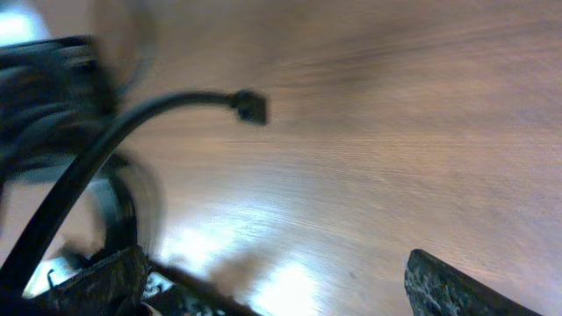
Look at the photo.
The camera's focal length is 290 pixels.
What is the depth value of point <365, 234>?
30.2 cm
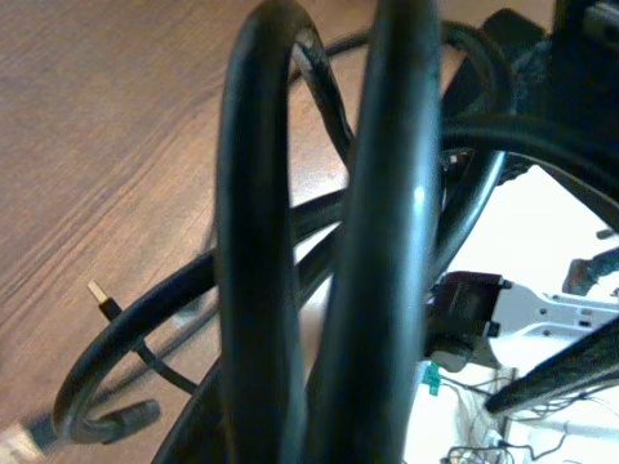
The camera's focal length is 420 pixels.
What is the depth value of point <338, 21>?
63.8 cm
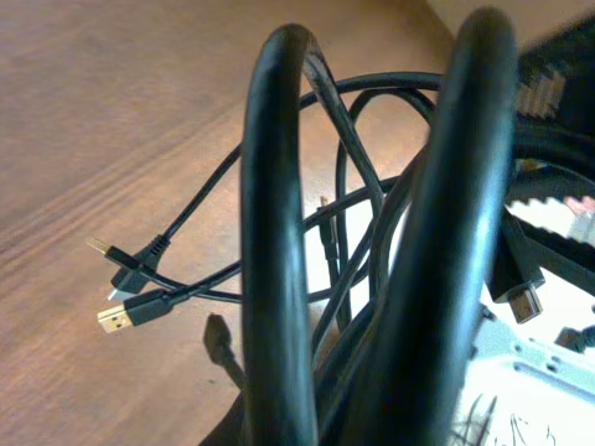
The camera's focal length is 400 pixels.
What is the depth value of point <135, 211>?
44.7 cm
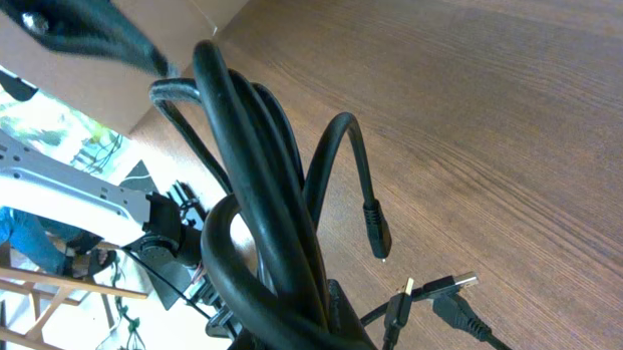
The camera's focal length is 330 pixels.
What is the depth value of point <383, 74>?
57.9 cm
